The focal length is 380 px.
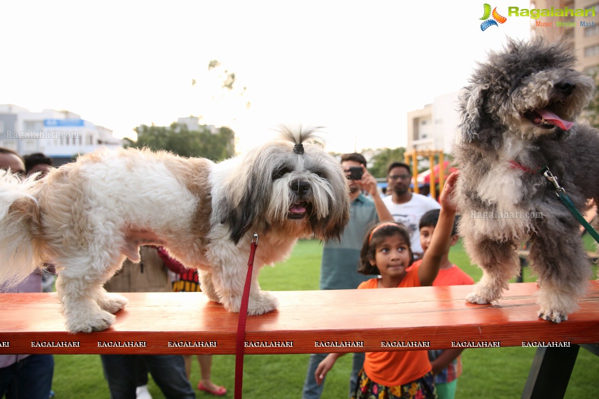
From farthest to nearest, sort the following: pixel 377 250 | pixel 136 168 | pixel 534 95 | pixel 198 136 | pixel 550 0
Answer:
pixel 198 136 → pixel 550 0 → pixel 377 250 → pixel 136 168 → pixel 534 95

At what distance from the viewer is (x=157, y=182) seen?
203 centimetres

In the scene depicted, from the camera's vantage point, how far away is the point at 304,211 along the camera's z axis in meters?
1.96

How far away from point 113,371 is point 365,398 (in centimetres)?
202

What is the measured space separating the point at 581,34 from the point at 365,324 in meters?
12.9

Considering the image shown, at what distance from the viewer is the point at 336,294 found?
8.51 ft

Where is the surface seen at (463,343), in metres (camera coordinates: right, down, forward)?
(0.82, 0.72, 1.89)

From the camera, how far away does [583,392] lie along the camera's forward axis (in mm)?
4125

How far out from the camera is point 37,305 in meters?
2.45

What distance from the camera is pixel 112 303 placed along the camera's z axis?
2.32m

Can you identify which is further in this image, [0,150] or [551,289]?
[0,150]

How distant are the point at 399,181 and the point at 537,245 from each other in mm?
3299

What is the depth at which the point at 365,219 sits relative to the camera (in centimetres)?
443

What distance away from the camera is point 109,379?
311 cm

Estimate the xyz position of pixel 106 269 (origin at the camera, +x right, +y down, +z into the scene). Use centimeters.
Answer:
(-102, 37, 200)

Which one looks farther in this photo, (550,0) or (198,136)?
(198,136)

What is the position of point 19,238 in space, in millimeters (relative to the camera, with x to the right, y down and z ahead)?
(-1425, 200, 1924)

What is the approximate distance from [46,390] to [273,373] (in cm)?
250

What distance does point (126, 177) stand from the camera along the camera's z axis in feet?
6.65

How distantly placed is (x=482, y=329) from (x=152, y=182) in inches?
73.3

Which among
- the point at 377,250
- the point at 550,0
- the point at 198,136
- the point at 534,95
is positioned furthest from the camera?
the point at 198,136

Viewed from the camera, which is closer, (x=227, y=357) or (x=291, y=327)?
(x=291, y=327)

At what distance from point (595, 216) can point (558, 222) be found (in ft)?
3.13
